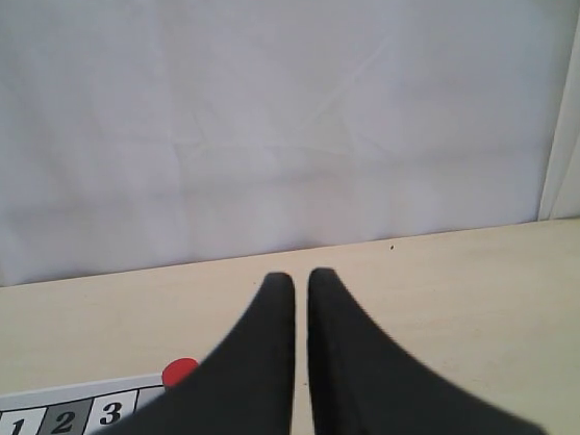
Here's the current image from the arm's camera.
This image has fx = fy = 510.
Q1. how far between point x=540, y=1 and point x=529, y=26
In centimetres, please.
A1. I get 2.7 centimetres.

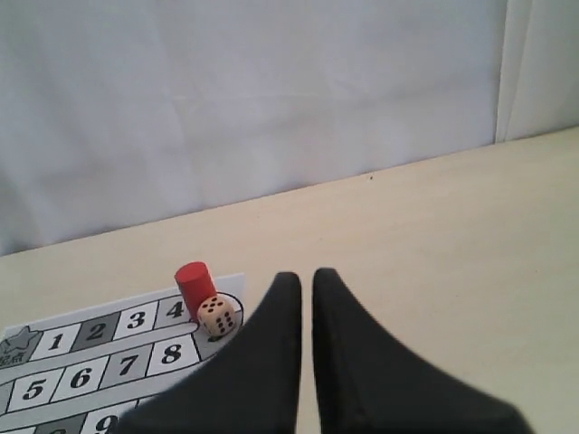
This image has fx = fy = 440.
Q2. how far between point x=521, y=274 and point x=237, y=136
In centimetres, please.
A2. I get 41.7 centimetres.

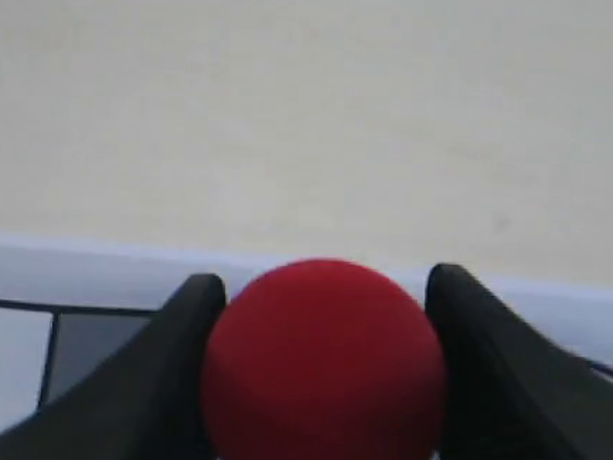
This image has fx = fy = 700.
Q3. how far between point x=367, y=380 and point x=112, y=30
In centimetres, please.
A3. I get 17.5 centimetres.

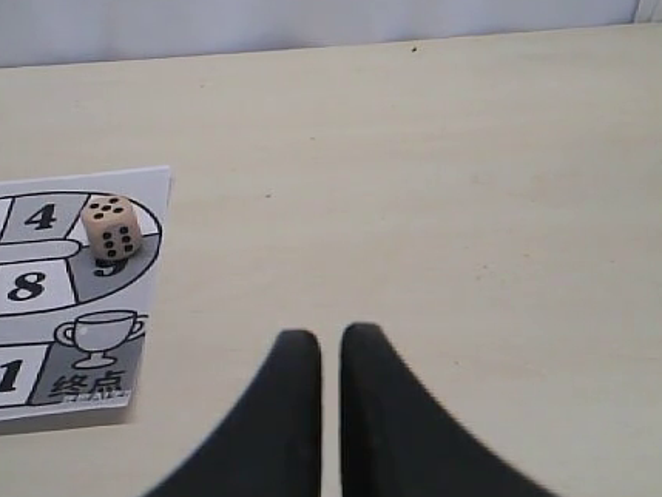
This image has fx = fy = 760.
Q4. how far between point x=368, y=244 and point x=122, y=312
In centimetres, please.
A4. I get 14.3 centimetres.

